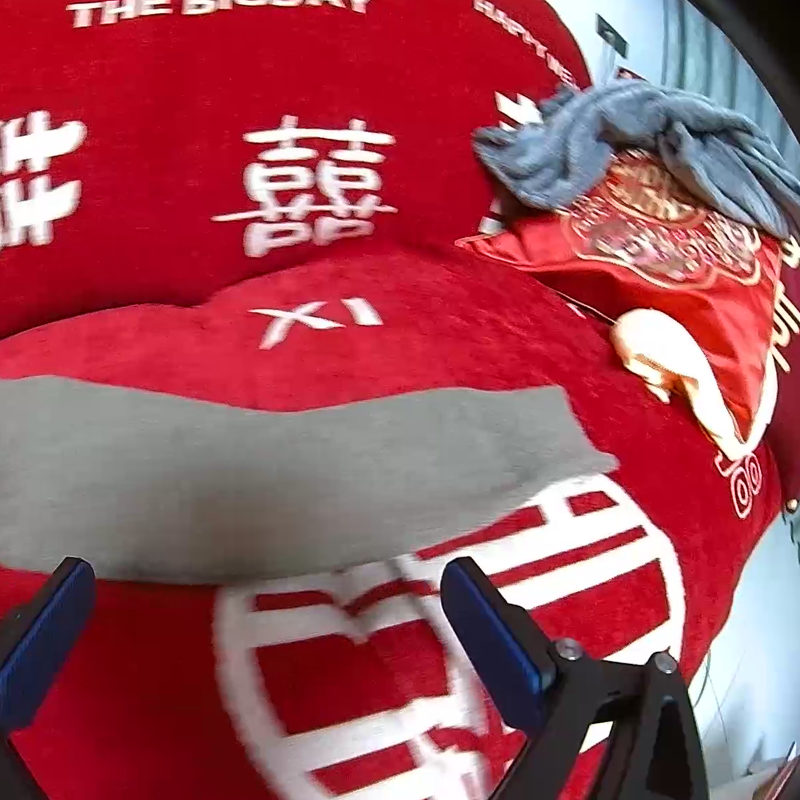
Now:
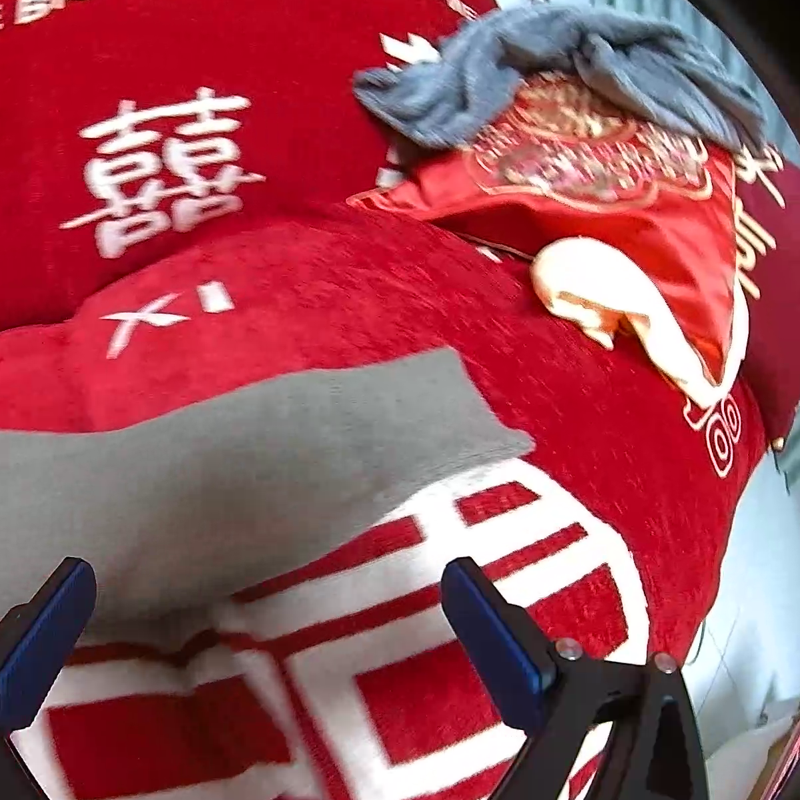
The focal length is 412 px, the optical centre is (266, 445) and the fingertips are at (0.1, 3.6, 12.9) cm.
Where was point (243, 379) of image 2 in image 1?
[403, 386]
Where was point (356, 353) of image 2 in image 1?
[488, 379]
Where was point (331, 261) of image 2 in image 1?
[456, 298]
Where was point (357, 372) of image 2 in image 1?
[497, 395]
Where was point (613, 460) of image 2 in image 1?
[665, 486]
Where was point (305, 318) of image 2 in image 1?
[445, 344]
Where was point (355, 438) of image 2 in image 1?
[501, 443]
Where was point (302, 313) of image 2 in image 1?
[443, 340]
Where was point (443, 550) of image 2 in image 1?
[555, 533]
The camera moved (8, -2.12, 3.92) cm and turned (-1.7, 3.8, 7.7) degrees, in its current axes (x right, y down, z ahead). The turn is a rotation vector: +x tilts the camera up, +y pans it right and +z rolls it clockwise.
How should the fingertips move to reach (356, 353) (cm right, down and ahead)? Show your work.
In image 1: (488, 379)
Lens distortion: too large to triangulate
Estimated depth ≈ 22.2 cm
Right of the camera ≈ 5.0 cm
Down from the camera ≈ -5.1 cm
From the fingertips = (right, down, depth) - fingertips = (5.0, -5.1, 22.2) - (0.1, 3.6, 12.9) = (4.9, -8.7, 9.3) cm
Between the fingers? no
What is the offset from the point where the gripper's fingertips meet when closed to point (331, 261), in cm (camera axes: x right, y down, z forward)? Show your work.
In image 1: (456, 298)
Lens distortion: too large to triangulate
Estimated depth ≈ 29.8 cm
Right of the camera ≈ 5.1 cm
Down from the camera ≈ -14.4 cm
From the fingertips = (right, down, depth) - fingertips = (5.1, -14.4, 29.8) - (0.1, 3.6, 12.9) = (5.0, -18.0, 16.9) cm
Between the fingers? no
